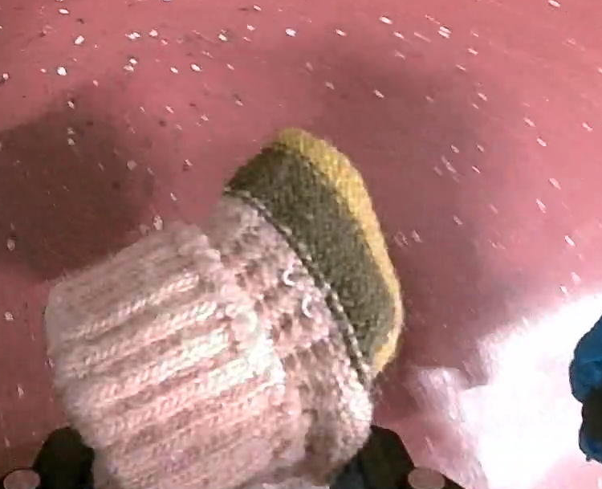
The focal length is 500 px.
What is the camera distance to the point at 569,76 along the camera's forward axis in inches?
9.19

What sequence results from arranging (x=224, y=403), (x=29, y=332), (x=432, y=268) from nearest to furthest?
(x=224, y=403), (x=29, y=332), (x=432, y=268)

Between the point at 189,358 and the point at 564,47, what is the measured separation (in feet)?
0.847

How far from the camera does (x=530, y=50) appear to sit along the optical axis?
0.737ft

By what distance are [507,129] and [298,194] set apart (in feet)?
0.562

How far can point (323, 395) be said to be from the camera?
0.291ft

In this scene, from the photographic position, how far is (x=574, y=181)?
241 mm

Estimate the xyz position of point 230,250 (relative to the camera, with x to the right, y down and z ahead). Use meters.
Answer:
(-0.013, 0.001, 0.093)

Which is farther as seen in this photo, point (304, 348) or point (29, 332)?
point (29, 332)

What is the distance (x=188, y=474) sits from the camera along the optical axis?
81 millimetres

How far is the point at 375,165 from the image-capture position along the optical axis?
0.682 feet

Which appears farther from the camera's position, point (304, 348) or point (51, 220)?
point (51, 220)

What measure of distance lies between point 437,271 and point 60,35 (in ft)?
0.655

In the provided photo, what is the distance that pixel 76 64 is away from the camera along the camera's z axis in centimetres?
18.5

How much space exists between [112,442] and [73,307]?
28 mm

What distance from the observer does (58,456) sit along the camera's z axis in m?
0.082

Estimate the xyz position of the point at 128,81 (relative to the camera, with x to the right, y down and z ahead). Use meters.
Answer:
(-0.070, -0.069, 0.188)
